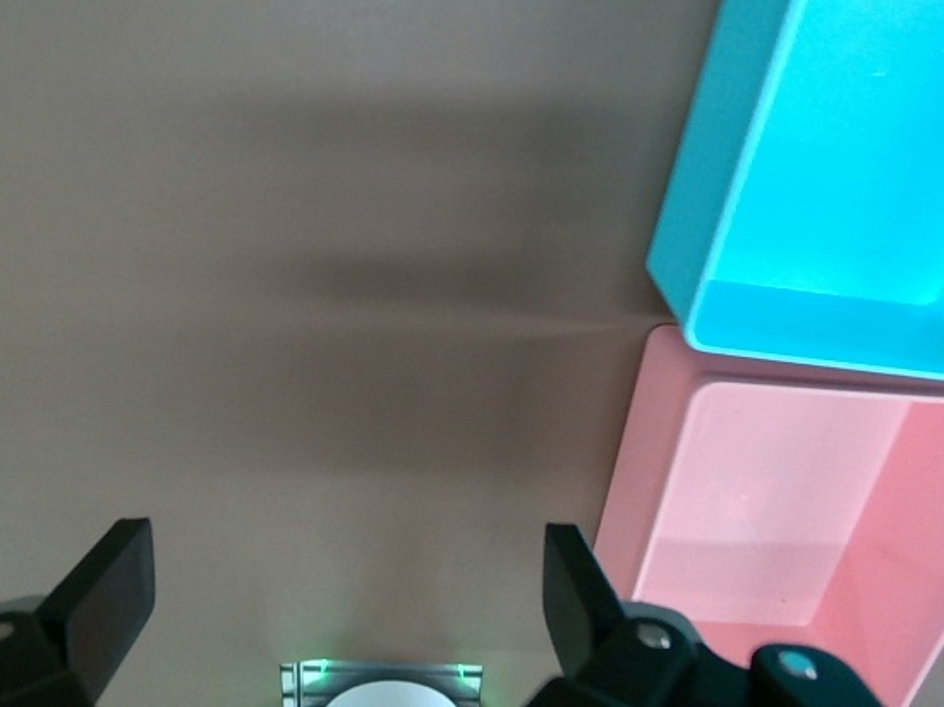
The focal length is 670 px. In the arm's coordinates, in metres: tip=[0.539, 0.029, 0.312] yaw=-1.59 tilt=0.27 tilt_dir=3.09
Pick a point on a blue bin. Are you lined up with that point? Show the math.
Blue bin: at (797, 251)
Going straight down, the gripper lands at: (381, 212)
Gap right in the image: about 0.296 m
Gap up in the image: about -0.031 m
Image right, in the arm's axes = (cos(yaw), sin(yaw)) = (cos(-1.59), sin(-1.59)) = (-0.019, -1.000)
Image up, in the arm's axes = (-sin(yaw), cos(yaw)) = (1.000, -0.019)
Move = gap right * image right + gap up * image up = 0.296 * (-0.019, -1.000) + (-0.031) * (1.000, -0.019) = (-0.037, -0.295) m
Target = tip + move = (0.539, 0.029) + (-0.037, -0.295) = (0.502, -0.266) m
Distance to move = sqrt((-0.037)^2 + (-0.295)^2) = 0.297 m
Lined up (within 0.02 m)? 0.297 >= 0.02, so no
